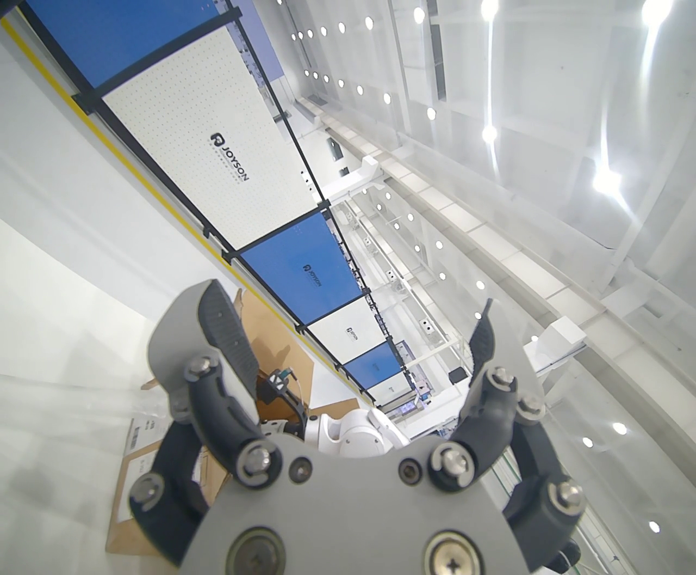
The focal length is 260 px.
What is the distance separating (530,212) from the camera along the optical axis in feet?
17.51

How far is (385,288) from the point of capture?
8.26 metres

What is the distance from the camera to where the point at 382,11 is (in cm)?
555.2

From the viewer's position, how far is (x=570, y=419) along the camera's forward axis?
5.89m

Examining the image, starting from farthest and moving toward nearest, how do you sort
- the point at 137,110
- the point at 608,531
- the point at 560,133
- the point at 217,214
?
1. the point at 608,531
2. the point at 560,133
3. the point at 217,214
4. the point at 137,110

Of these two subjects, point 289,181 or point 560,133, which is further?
point 560,133

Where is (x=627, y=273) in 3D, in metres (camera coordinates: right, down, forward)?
(4.723, -0.248, 4.194)

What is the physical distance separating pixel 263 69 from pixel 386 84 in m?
6.57

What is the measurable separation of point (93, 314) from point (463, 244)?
7.31 m

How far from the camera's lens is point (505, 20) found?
383.9 cm

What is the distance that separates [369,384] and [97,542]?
5605 millimetres

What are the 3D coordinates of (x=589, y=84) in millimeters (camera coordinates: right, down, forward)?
(3423, -2975, 3410)

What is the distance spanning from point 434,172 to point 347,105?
444.1 cm

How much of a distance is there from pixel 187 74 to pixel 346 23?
7.90 meters

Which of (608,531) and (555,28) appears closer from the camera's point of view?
(555,28)

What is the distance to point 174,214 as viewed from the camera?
201.8cm

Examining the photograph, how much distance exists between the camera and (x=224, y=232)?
2.41 m

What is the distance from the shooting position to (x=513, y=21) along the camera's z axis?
376.1 centimetres

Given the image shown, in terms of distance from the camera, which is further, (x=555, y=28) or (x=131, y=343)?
(x=555, y=28)

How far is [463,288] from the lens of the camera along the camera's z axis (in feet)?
26.09

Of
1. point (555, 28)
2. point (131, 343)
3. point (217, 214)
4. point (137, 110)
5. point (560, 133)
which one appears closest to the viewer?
point (131, 343)

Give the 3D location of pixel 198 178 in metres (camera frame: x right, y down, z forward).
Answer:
(-1.268, -0.884, 2.049)

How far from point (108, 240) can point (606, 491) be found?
9561 millimetres
